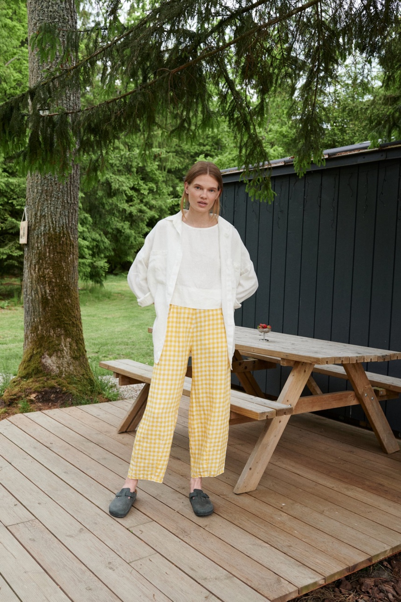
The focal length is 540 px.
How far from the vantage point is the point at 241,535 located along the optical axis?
256 centimetres

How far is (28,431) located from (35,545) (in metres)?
1.82

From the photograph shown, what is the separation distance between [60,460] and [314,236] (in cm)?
292

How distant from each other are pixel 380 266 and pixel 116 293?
13093mm

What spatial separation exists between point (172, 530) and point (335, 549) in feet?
2.50

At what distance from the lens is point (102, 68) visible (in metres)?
3.64

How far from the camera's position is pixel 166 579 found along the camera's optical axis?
7.08 ft

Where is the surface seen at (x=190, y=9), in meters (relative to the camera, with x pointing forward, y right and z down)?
(3.38, -0.06, -1.84)

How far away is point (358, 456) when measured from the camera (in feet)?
12.4

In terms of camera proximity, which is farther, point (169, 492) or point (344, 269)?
point (344, 269)

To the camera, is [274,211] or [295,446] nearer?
[295,446]

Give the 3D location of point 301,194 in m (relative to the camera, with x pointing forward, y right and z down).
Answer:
(5.02, 0.94, -0.99)

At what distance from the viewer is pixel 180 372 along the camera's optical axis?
2.74 m

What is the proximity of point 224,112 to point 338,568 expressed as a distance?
124 inches

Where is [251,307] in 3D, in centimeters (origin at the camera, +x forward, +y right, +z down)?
(562, 53, 7)

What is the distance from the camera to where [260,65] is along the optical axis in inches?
146

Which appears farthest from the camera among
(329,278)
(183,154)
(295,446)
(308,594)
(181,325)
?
(183,154)

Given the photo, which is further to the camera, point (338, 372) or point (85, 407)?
point (85, 407)

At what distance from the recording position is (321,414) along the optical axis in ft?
16.3

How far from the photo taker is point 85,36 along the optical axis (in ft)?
12.3

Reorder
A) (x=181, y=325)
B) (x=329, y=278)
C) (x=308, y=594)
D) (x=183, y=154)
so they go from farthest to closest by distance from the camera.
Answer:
(x=183, y=154) → (x=329, y=278) → (x=181, y=325) → (x=308, y=594)

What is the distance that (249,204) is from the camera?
18.3ft

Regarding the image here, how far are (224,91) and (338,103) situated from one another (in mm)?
1082
